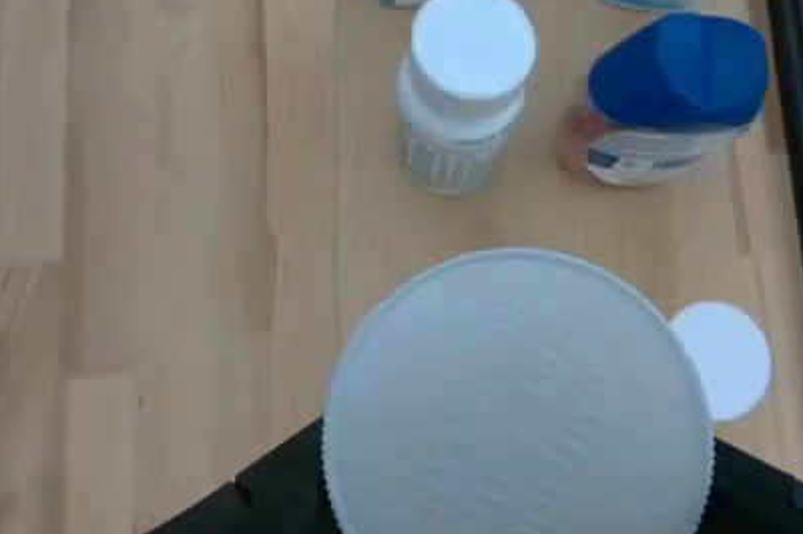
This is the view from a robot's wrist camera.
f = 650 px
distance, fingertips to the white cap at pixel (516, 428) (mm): 35
